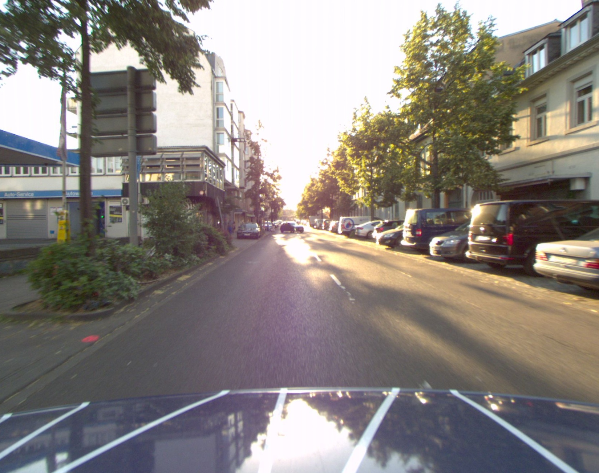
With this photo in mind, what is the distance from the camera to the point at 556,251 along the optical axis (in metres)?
6.67

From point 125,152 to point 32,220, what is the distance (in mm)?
24430

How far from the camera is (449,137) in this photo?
52.3ft

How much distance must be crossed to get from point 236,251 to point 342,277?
370 inches

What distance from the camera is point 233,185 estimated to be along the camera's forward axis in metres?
41.1

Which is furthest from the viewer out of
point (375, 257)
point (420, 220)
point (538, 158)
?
point (538, 158)

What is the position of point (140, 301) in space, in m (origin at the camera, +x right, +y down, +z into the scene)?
(-3.17, 1.27, 6.46)

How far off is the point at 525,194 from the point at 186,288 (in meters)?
17.4

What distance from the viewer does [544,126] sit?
54.0ft

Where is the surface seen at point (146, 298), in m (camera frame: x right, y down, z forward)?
(-3.16, 1.28, 6.72)

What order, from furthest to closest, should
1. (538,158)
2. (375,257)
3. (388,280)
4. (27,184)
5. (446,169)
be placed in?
(27,184) > (446,169) > (538,158) > (375,257) > (388,280)

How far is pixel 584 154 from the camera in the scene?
14065mm

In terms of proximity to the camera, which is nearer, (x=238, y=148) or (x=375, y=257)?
(x=375, y=257)

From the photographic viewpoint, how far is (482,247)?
9.33 metres

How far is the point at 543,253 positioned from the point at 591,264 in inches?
45.5

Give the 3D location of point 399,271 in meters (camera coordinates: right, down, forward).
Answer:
(3.12, 1.09, 10.67)

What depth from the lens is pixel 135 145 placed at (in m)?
8.00

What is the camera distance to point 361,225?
89.6 ft

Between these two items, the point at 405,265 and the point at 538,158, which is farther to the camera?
the point at 538,158

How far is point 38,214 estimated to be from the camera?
25349 millimetres

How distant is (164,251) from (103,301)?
13.0 ft

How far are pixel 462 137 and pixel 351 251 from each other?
7.76 m

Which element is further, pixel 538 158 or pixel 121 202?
pixel 121 202
